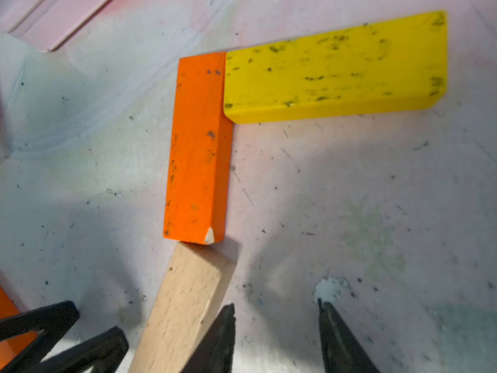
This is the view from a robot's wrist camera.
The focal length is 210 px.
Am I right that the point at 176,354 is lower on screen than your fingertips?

yes

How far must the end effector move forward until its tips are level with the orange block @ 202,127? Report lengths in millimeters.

~43 mm

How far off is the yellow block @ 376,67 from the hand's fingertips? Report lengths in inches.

~4 in

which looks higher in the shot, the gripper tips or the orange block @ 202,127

the orange block @ 202,127

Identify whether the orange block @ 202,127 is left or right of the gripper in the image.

left

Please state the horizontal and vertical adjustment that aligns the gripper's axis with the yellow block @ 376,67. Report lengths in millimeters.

right 39 mm, up 92 mm

